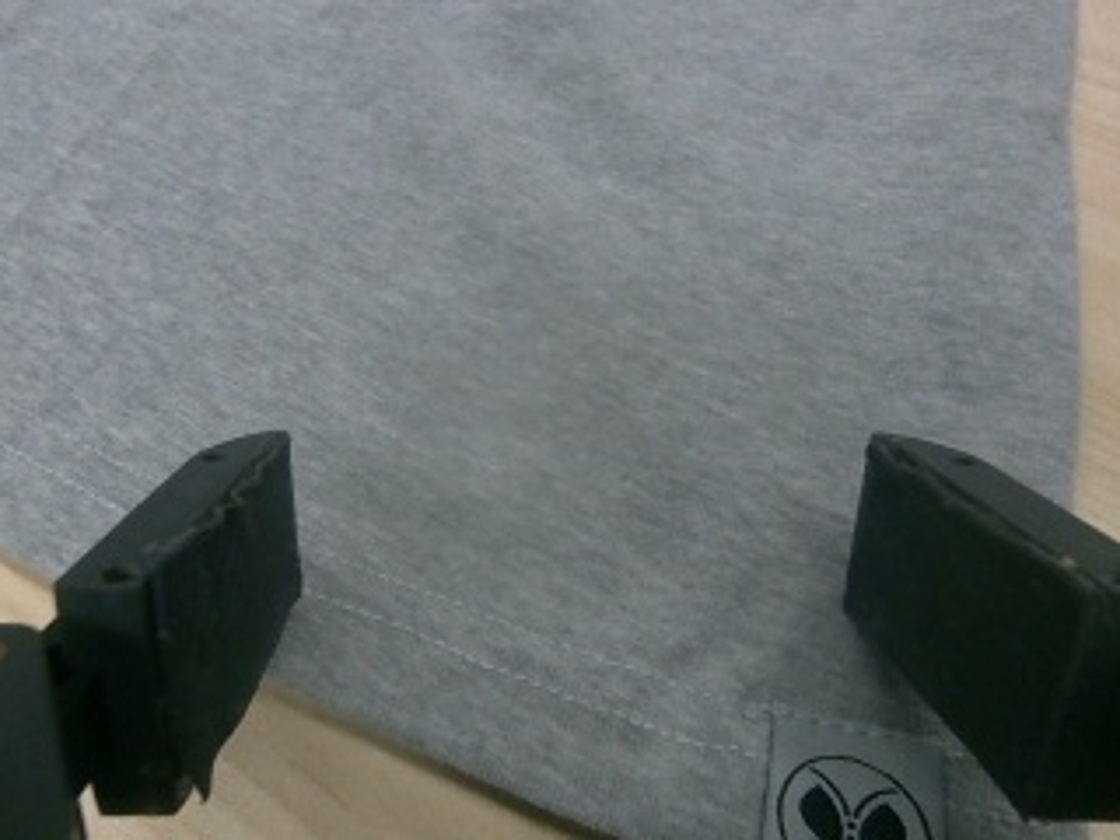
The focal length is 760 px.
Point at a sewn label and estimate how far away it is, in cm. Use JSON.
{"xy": [855, 778], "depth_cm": 10.0}
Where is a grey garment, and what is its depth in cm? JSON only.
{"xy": [579, 250], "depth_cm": 14.2}
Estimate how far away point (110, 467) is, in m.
0.129
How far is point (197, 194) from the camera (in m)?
0.154
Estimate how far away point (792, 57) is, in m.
0.159
